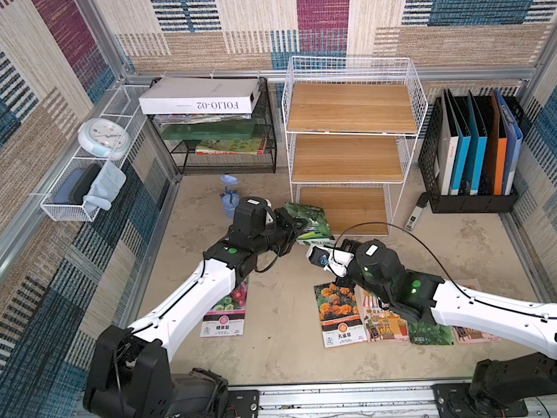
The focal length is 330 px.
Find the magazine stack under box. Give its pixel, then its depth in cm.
(161, 120), 79.7 cm
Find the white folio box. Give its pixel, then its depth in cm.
(158, 93), 85.2 cm
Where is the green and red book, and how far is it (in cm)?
(256, 147), 102.9 cm
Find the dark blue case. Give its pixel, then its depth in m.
(72, 191), 0.652 m
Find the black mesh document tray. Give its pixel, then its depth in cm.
(190, 163), 122.2 cm
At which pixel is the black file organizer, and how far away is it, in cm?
(470, 145), 89.3 cm
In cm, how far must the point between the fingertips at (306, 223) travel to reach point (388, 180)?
24.1
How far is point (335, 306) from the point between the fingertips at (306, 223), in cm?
25.3
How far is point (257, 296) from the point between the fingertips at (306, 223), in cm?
27.7
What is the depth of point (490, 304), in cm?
50.3
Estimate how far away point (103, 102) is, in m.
0.859
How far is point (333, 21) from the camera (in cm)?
85.6
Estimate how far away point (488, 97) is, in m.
1.042
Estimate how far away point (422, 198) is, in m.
1.074
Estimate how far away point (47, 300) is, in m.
0.688
